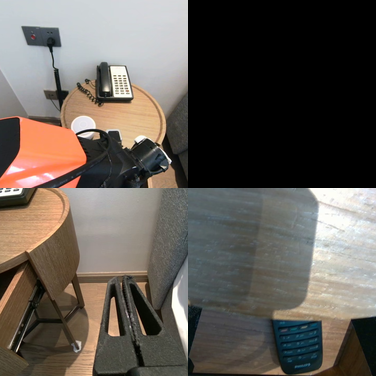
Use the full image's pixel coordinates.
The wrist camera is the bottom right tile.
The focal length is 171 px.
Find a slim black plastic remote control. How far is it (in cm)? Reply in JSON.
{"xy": [299, 344], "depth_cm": 17.1}
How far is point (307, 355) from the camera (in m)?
0.175
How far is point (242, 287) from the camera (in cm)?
6.4
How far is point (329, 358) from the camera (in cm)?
20.0
